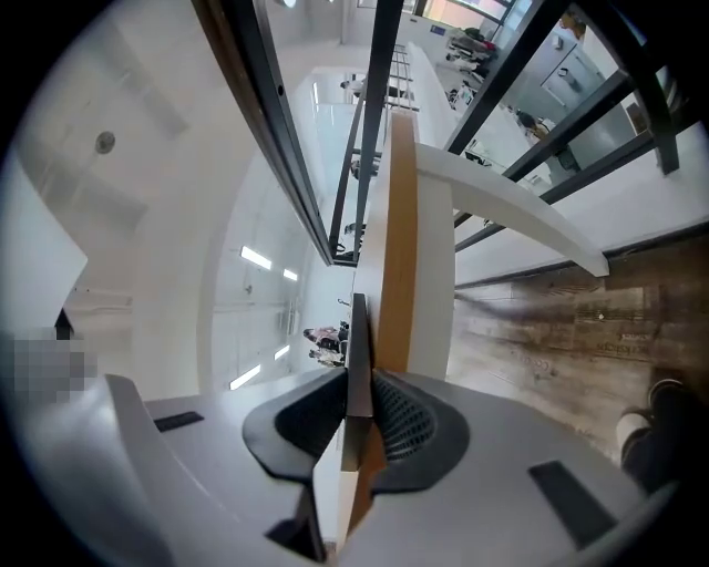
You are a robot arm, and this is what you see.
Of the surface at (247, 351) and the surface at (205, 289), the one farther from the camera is the surface at (247, 351).
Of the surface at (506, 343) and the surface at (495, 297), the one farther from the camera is the surface at (495, 297).
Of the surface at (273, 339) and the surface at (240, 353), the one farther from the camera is the surface at (273, 339).
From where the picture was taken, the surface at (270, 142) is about twenty-seven centimetres away.
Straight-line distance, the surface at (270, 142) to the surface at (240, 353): four hundred sixty-four centimetres.
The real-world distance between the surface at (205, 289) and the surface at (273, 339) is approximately four hundred thirty-three centimetres.
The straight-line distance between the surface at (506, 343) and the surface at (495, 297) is twenty-four centimetres.
